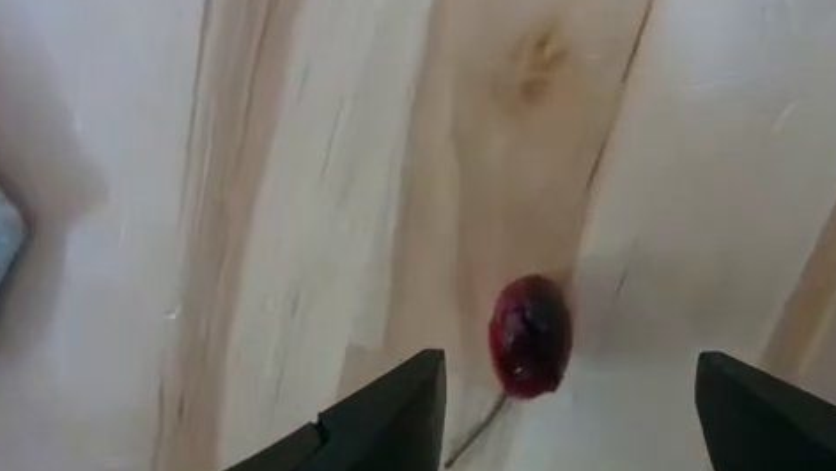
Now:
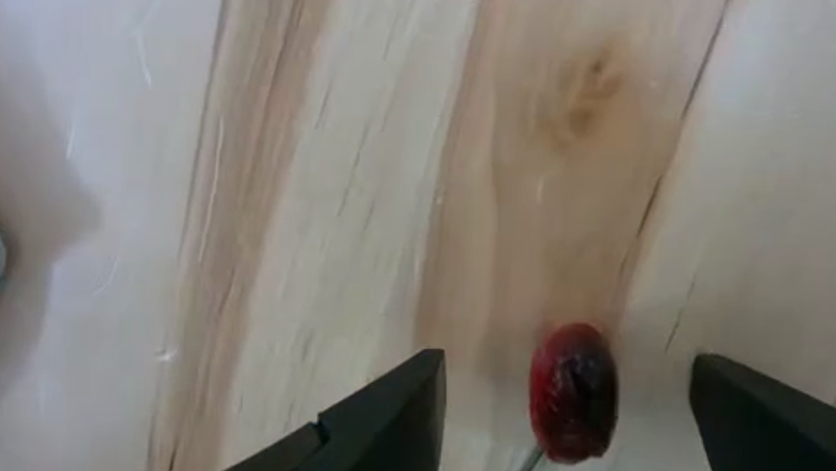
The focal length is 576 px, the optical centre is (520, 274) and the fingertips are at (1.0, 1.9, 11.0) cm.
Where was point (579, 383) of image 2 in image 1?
[533, 327]
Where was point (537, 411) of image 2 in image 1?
[497, 348]
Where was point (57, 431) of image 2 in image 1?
[78, 385]
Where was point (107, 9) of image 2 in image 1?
out of view
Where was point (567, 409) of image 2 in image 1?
[523, 351]
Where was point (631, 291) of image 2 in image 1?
[582, 242]
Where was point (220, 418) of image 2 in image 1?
[221, 368]
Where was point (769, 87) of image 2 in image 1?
[699, 55]
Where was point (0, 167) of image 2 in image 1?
[16, 146]
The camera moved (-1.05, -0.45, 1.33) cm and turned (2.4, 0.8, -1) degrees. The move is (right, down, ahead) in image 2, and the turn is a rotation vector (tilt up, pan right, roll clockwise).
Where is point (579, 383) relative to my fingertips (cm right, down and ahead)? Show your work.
Match in image 1: (533, 327)
Lens distortion: small
Corrected for the turn = (533, 327) rotated by (-2.4, -0.8, 1) degrees = (524, 352)
Parallax in x = 524 - 579 = -55 px
Pixels from centre = 524 - 520 = 4 px
Depth = (focal length * move right - pixels from centre * move ahead) / parallax = (576 * (-1.05) - 4 * 1.33) / (-55) = (-604.8 - 5.32) / (-55) = -610.12 / (-55) = 11.1 cm
Right of the camera = (x - centre x) * depth / focal length = (579 - 520) * 11.1 / 576 = 1.1 cm
Down from the camera = (y - centre y) * depth / focal length = (383 - 274) * 11.1 / 576 = 2.1 cm
From the fingertips = (right, down, depth) - fingertips = (1.1, 2.1, 11.1) - (1.0, 1.9, 11.0) = (0.1, 0.2, 0.1) cm
Would the fingertips close on that exact spot? yes
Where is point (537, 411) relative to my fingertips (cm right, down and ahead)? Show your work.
Match in image 1: (497, 348)
Lens distortion: small
Corrected for the turn = (497, 348) rotated by (-2.4, -0.8, 1) degrees = (487, 372)
Parallax in x = 487 - 537 = -50 px
Pixels from centre = 487 - 520 = -33 px
Depth = (focal length * move right - pixels from centre * move ahead) / parallax = (576 * (-1.05) - (-33) * 1.33) / (-50) = (-604.8 - (-43.89)) / (-50) = -560.91 / (-50) = 11.2 cm
Right of the camera = (x - centre x) * depth / focal length = (537 - 520) * 11.2 / 576 = 0.3 cm
Down from the camera = (y - centre y) * depth / focal length = (411 - 274) * 11.2 / 576 = 2.7 cm
From the fingertips = (right, down, depth) - fingertips = (0.3, 2.7, 11.2) - (1.0, 1.9, 11.0) = (-0.7, 0.8, 0.2) cm
Would the fingertips close on that exact spot? yes
